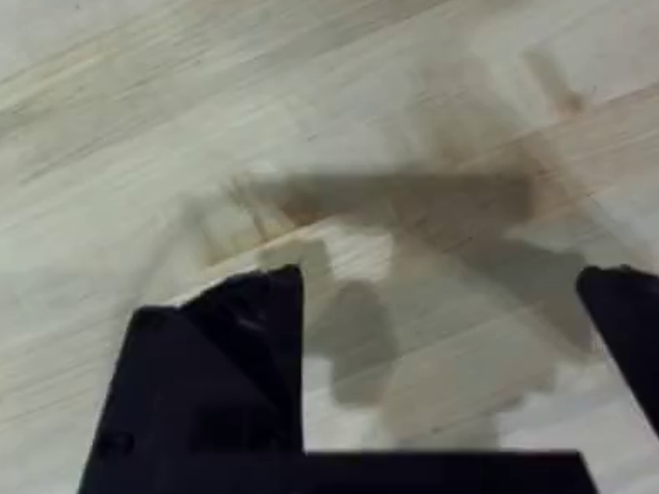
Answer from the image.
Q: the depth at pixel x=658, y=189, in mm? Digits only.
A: 358
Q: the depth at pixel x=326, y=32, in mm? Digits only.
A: 363
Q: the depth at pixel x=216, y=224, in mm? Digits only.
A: 364
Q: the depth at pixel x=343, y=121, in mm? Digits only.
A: 363
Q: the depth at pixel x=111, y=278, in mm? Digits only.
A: 366
